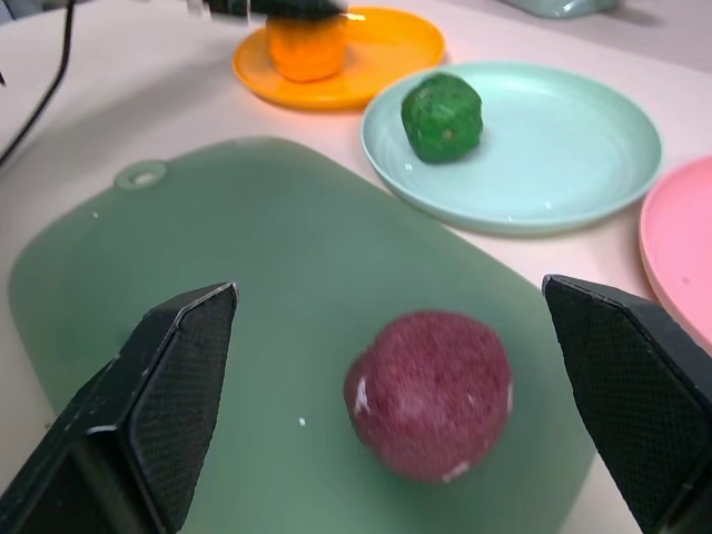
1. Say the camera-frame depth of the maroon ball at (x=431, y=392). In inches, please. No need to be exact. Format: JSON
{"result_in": 6}
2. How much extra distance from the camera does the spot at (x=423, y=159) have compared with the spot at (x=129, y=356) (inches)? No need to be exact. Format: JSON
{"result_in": 9}
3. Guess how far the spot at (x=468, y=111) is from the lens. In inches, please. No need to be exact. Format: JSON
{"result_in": 11}
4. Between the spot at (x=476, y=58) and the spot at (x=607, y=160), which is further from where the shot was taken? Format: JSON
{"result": "spot at (x=476, y=58)"}
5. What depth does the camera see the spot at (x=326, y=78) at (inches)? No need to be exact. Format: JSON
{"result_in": 16}
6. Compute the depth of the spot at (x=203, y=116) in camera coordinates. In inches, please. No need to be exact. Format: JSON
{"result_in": 15}
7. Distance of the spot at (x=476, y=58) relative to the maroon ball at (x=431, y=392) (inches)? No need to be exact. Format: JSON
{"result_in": 14}
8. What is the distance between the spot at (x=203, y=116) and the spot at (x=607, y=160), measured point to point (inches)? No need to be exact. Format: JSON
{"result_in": 12}
